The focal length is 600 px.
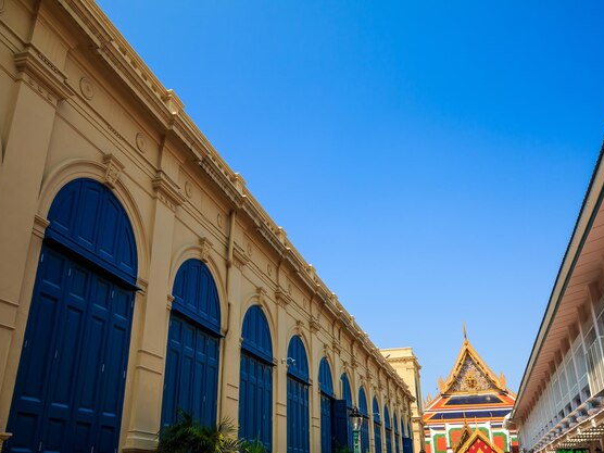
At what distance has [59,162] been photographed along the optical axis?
11.2m

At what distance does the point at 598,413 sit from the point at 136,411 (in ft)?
31.0

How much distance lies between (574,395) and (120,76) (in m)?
15.1

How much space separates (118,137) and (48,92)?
7.75ft

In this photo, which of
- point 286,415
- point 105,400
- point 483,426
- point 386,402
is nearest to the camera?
point 105,400

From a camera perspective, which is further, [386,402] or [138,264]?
[386,402]

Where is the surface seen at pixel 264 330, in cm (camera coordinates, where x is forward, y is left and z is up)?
(2047, 127, -353)

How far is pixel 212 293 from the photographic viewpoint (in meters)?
16.8

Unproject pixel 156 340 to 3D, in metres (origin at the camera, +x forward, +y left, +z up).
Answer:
(13.46, 3.22, -2.53)

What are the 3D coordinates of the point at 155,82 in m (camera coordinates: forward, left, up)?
(15.22, 3.67, 3.63)

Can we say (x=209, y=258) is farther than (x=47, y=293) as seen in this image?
Yes

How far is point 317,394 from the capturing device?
2551 centimetres

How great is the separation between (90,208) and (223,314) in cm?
617

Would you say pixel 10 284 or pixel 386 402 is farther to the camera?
pixel 386 402

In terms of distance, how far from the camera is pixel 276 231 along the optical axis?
22774 millimetres

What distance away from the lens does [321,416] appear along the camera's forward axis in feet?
83.8

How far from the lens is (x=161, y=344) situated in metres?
13.6

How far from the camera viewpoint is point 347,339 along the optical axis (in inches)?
1283

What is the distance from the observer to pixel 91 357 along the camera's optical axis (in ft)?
37.5

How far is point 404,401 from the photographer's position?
4953 cm

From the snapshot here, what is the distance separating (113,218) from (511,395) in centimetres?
5893

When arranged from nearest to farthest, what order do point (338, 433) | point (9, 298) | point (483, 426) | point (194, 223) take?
point (9, 298) < point (194, 223) < point (338, 433) < point (483, 426)

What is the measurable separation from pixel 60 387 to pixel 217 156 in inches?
362
